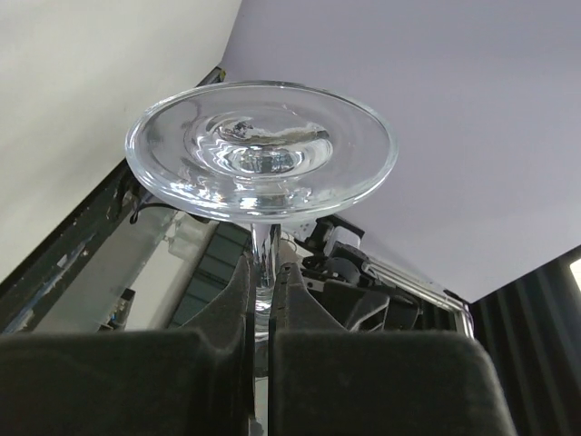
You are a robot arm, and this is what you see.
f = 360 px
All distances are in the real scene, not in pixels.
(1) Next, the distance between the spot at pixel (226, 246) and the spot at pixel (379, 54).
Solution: 2429 millimetres
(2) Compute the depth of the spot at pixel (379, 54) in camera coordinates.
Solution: 674 millimetres
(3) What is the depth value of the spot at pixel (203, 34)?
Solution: 515 millimetres
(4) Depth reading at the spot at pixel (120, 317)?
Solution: 933 millimetres
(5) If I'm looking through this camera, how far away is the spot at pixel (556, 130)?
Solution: 694 millimetres
